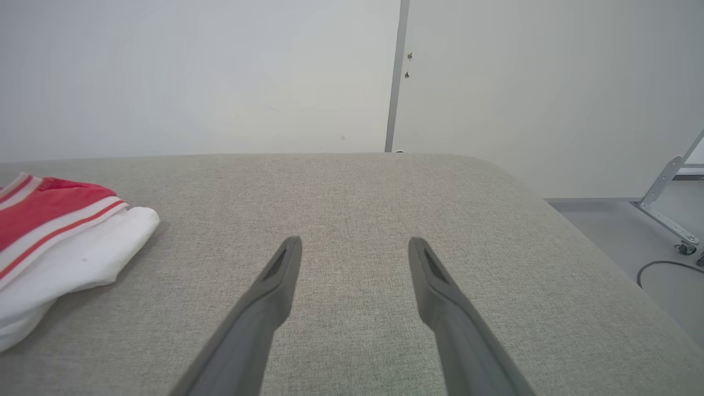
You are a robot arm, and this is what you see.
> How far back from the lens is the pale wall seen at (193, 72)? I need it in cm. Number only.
49.0
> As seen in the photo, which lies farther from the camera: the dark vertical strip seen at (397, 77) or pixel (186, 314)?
dark vertical strip seen at (397, 77)
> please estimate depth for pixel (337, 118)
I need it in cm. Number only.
57.5
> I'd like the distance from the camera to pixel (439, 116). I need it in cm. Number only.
65.8
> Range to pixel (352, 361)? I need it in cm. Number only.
16.2
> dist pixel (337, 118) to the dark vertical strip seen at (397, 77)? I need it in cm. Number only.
15.2
